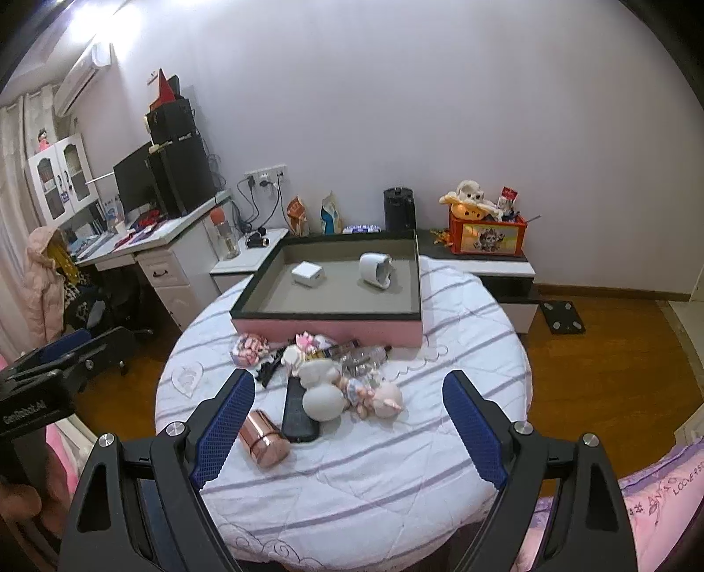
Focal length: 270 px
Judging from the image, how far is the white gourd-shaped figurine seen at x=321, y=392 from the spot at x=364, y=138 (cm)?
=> It's about 115.5 centimeters.
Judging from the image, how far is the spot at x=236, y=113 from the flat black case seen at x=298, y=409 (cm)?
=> About 140.9 centimeters, straight-line.
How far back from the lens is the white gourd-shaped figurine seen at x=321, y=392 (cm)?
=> Roughly 28.1 centimeters.
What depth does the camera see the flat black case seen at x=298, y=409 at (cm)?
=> 30.7 centimeters.
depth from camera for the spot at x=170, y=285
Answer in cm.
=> Depth: 111.5 centimeters.
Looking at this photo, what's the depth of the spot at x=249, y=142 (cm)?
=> I'd say 115.3 centimeters.
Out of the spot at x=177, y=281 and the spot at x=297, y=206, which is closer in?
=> The spot at x=177, y=281 is nearer the lens.
